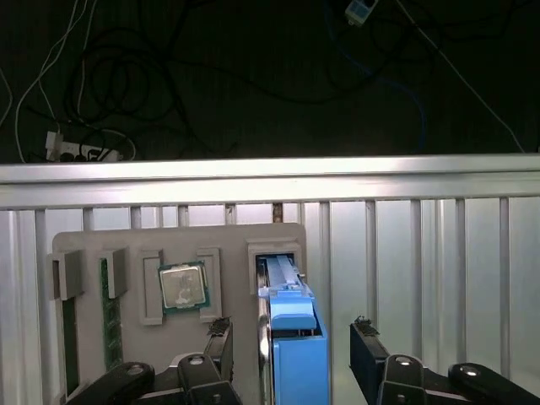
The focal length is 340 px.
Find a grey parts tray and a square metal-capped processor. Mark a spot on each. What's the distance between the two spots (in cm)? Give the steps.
Grey parts tray: at (154, 335), depth ≈ 27.4 cm
Square metal-capped processor: at (182, 282), depth ≈ 26.2 cm
Difference in the image plane ≈ 5.4 cm
Depth difference = 27.4 - 26.2 = 1.2 cm
Distance = √(difference in the image plane² + depth difference²) = √(5.4² + 1.2²) = 5.5 cm
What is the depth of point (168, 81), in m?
1.100
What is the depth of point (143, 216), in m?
0.279
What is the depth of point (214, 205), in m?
0.282
